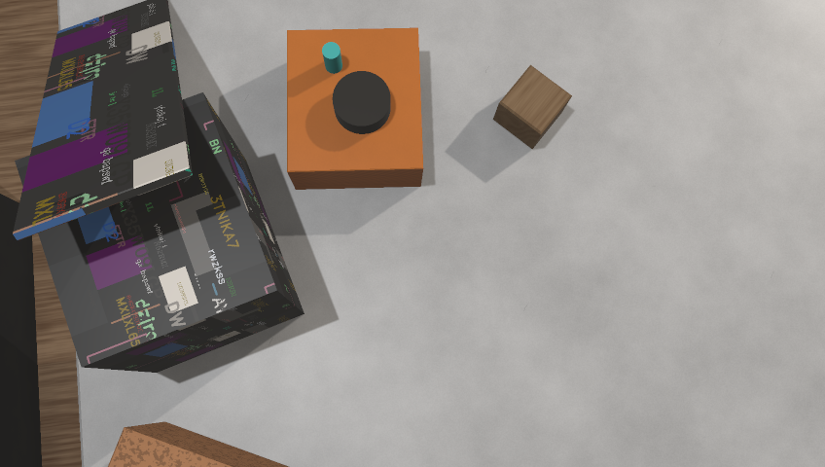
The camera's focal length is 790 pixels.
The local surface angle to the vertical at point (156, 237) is 90 deg.
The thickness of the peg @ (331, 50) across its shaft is 10 millimeters.
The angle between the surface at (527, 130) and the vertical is 1 deg.
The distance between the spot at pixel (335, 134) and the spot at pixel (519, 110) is 110 millimeters.
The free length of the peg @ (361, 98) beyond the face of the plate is 14 millimeters.
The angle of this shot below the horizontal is 79 deg.
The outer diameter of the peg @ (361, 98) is 33 millimeters.
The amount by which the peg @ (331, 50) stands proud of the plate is 21 millimeters.
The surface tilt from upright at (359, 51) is 90 deg.
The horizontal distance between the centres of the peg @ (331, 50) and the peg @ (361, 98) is 31 millimeters.
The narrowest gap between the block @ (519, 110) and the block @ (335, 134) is 47 millimeters.
